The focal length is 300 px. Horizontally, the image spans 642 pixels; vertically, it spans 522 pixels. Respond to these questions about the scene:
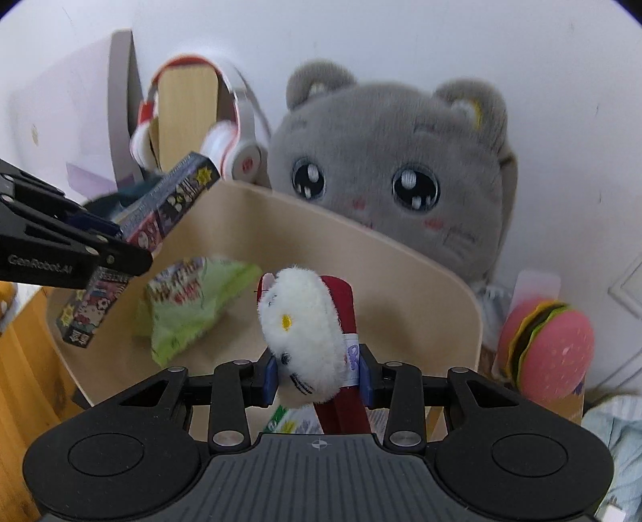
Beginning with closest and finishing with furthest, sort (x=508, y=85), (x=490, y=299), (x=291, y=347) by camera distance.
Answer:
(x=291, y=347) < (x=508, y=85) < (x=490, y=299)

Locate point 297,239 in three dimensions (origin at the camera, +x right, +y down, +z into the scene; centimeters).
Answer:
(-1.6, -3.7, 25.9)

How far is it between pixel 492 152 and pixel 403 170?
0.270 ft

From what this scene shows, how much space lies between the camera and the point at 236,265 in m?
0.245

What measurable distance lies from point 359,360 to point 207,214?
8.71 inches

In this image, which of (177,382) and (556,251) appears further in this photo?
(556,251)

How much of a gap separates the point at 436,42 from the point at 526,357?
0.287 meters

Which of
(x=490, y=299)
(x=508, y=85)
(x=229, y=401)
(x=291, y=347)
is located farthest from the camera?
(x=490, y=299)

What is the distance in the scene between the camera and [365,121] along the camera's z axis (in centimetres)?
23.5

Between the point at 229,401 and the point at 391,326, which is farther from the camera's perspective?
the point at 391,326

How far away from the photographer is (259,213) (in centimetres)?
25.6

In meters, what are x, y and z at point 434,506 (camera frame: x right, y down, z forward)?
(0.020, 0.038, 0.037)

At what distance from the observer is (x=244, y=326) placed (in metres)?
0.273

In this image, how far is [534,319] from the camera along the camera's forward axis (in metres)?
0.204

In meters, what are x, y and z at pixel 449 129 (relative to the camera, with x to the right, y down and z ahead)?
(0.113, -0.129, 0.212)

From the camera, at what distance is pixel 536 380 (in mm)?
178

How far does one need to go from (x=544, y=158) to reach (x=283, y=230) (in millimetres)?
266

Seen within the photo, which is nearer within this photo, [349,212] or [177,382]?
[177,382]

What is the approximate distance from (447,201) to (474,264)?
66 mm

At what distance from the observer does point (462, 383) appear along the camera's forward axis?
0.257ft

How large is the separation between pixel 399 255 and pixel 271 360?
0.137 m

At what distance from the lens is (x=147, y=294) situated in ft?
0.748

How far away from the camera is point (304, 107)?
23.6 cm
